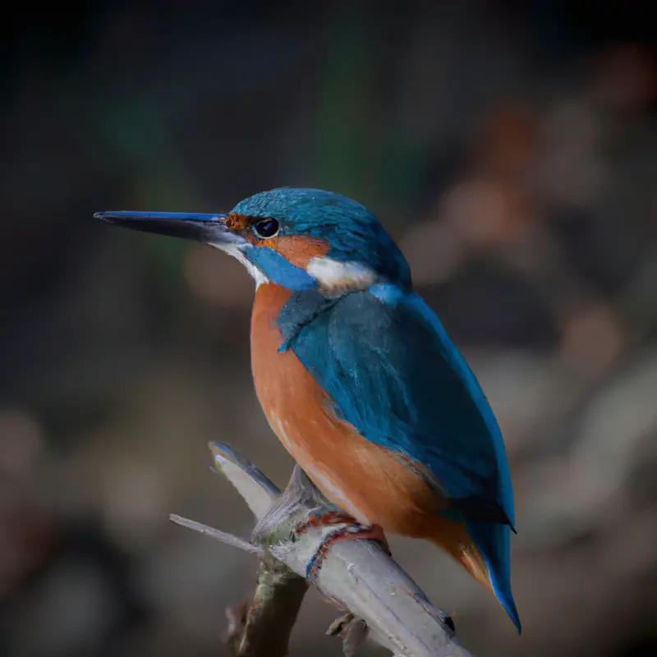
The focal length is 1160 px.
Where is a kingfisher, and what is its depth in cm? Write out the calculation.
Position in the image: (364, 374)
Edge pixels: (242, 200), (518, 631)
Size in pixels = sqrt((518 - 242)**2 + (631 - 200)**2) = 512 px
Physical size ~ 13.2 cm
Depth = focal length * physical size / size in pixels = 1160 * 13.2 / 512 = 29.9 cm
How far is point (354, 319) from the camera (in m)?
0.296
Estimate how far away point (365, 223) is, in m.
0.300
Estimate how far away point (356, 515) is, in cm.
30.5
